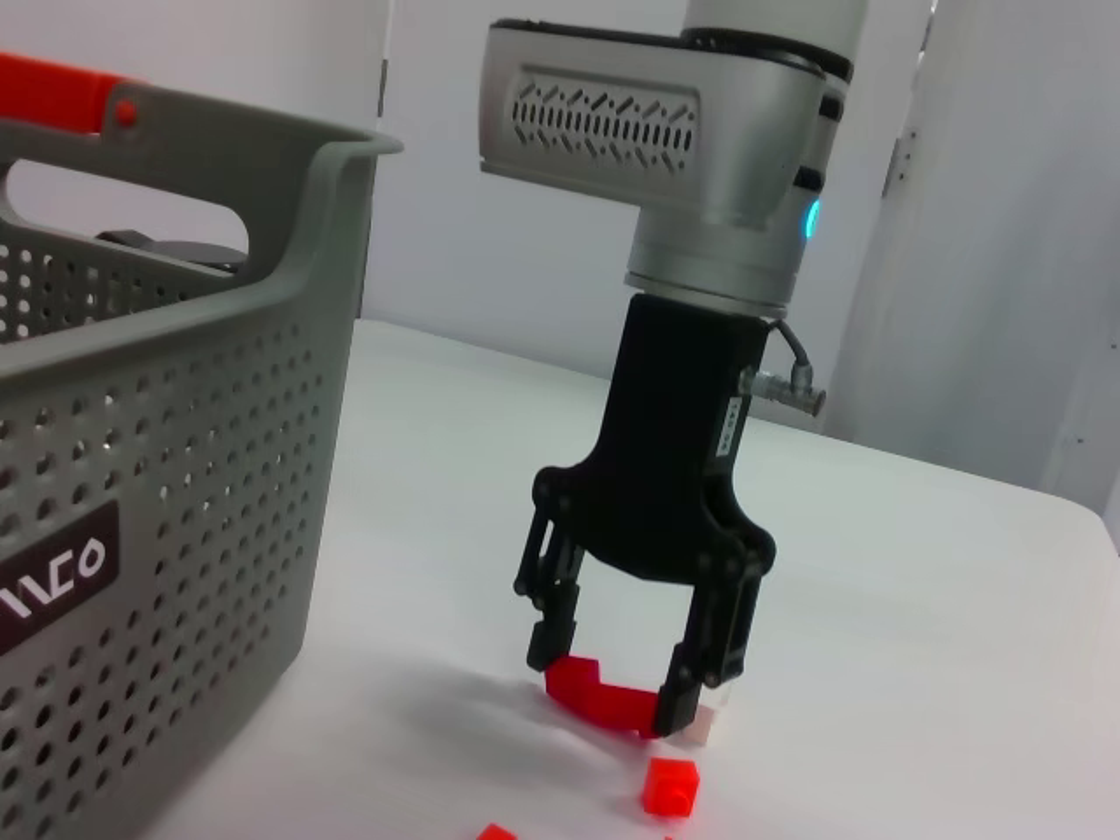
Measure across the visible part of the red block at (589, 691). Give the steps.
Actual size ≈ 4.4 cm
Edges: (547, 669), (651, 723)
Size in pixels = √((651 - 547)² + (723 - 669)²) = 117 px
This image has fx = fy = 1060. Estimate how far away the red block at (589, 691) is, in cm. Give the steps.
Depth = focal length × actual size / size in pixels = 1060 × 4.4 / 117 = 39.9 cm
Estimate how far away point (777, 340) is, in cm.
84.7
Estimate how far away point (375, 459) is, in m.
0.607
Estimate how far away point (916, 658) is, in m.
0.492
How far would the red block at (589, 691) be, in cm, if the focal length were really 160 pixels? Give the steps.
Depth = focal length × actual size / size in pixels = 160 × 4.4 / 117 = 6.0 cm
